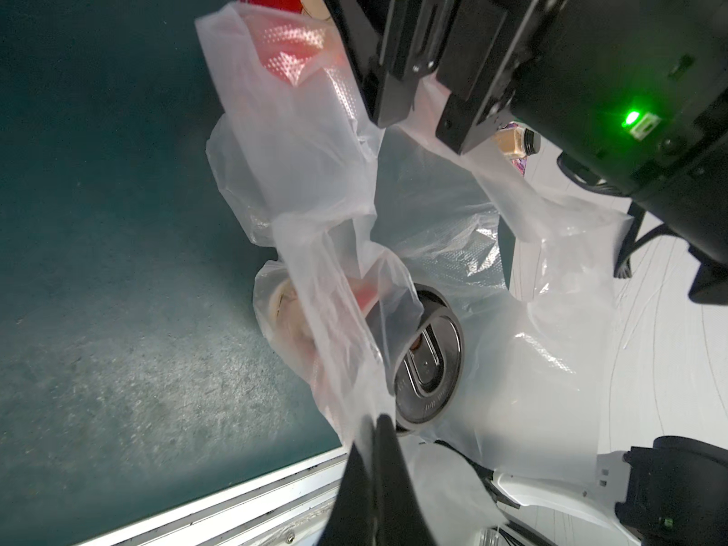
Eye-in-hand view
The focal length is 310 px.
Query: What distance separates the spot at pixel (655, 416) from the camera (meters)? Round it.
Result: 0.57 meters
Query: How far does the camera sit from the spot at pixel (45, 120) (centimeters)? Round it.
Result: 19 centimeters
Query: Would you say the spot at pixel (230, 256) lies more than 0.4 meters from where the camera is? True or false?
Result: false
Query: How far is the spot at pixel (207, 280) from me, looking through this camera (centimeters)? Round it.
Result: 26 centimeters
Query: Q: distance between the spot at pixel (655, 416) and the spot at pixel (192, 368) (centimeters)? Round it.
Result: 78 centimeters
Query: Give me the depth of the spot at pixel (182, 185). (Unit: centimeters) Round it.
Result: 24 centimeters
